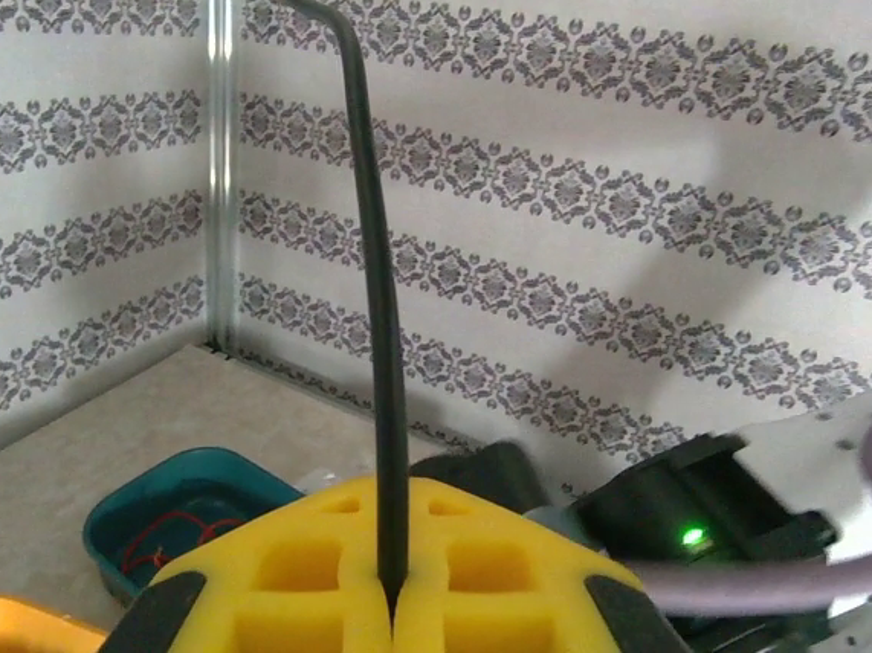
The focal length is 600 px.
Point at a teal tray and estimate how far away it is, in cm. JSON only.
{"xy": [206, 484], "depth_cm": 62.3}
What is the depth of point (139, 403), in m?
0.771
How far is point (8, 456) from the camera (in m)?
0.661
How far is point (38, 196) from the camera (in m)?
0.647
